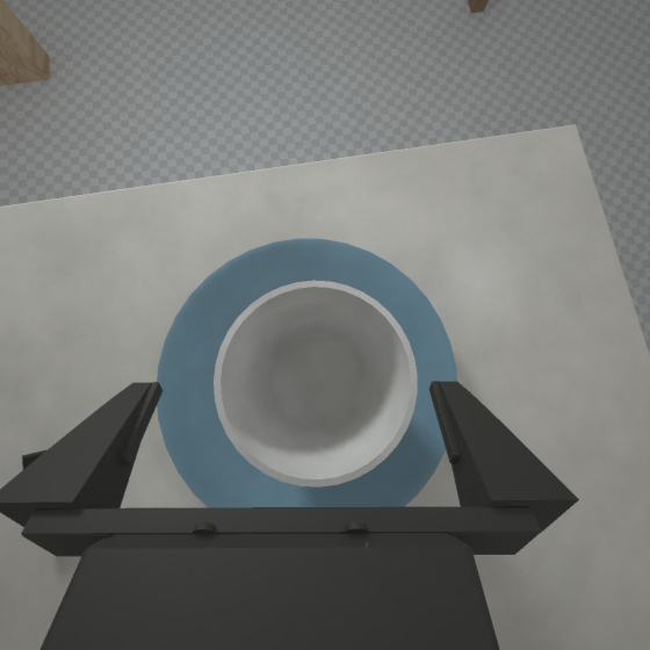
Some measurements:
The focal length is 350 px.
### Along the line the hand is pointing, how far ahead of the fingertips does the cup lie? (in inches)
Approximately 2.7 inches.

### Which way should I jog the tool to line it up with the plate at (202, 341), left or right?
Left.

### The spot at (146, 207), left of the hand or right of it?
Left.

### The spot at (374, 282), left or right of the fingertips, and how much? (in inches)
1.7 inches to the right.

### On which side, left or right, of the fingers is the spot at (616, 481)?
Right.

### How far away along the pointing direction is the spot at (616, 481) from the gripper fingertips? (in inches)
Approximately 1.0 inches.

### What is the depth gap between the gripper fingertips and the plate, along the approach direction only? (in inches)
Approximately 3.3 inches.

